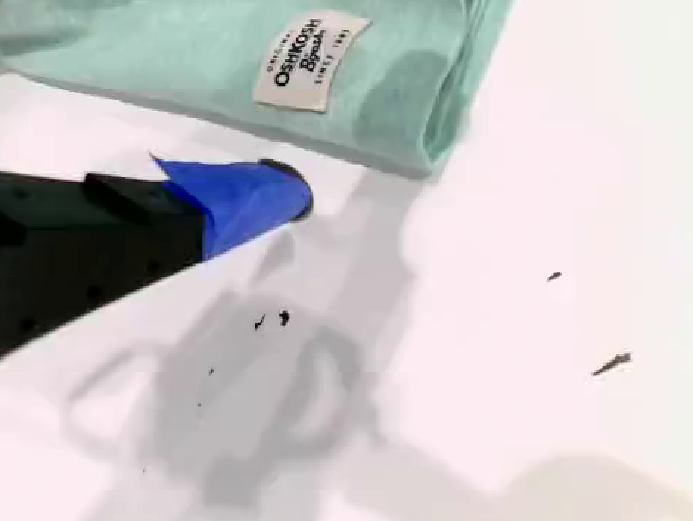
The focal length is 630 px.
white table pixel:
(633, 96)
point (690, 81) distance from viewpoint:
12.3 centimeters
